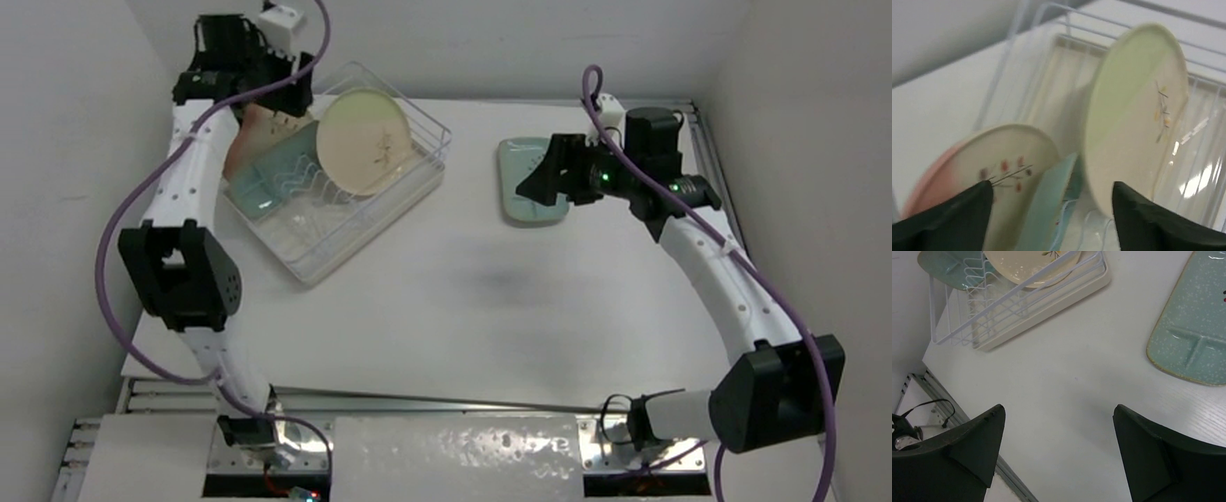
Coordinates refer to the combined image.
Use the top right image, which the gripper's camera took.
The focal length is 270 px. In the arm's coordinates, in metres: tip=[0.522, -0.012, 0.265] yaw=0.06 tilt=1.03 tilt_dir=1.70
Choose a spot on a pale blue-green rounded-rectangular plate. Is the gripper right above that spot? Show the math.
Pale blue-green rounded-rectangular plate: pixel (1043, 236)
Going straight down, the gripper lands at: (1064, 190)
Gap right in the picture ≈ -0.018 m
Gap up in the picture ≈ -0.036 m
Picture right, in the arm's axes = (cos(yaw), sin(yaw)) = (cos(0.06), sin(0.06)) = (0.998, 0.060)
Picture up, in the arm's axes = (-sin(yaw), cos(yaw)) = (-0.060, 0.998)
Move = gap right * picture right + gap up * picture up = -0.018 * (0.998, 0.060) + (-0.036) * (-0.060, 0.998) = (-0.016, -0.037) m
Goal = tip + move = (0.522, -0.012) + (-0.016, -0.037) = (0.506, -0.049) m
Distance to move = sqrt((-0.016)^2 + (-0.037)^2) = 0.040 m
Lined up (within 0.02 m)? 0.040 >= 0.02, so no
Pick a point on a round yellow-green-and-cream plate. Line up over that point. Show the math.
Round yellow-green-and-cream plate: pixel (1131, 107)
Going straight down, the gripper lands at: (1064, 190)
Gap right in the picture ≈ 0.062 m
Gap up in the picture ≈ 0.084 m
Picture right, in the arm's axes = (cos(yaw), sin(yaw)) = (cos(0.06), sin(0.06)) = (0.998, 0.060)
Picture up, in the arm's axes = (-sin(yaw), cos(yaw)) = (-0.060, 0.998)
Move = gap right * picture right + gap up * picture up = 0.062 * (0.998, 0.060) + 0.084 * (-0.060, 0.998) = (0.057, 0.088) m
Goal = tip + move = (0.522, -0.012) + (0.057, 0.088) = (0.579, 0.076) m
Distance to move = sqrt(0.057^2 + 0.088^2) = 0.105 m
Lined up already (within 0.02 m)? 0.105 >= 0.02, so no
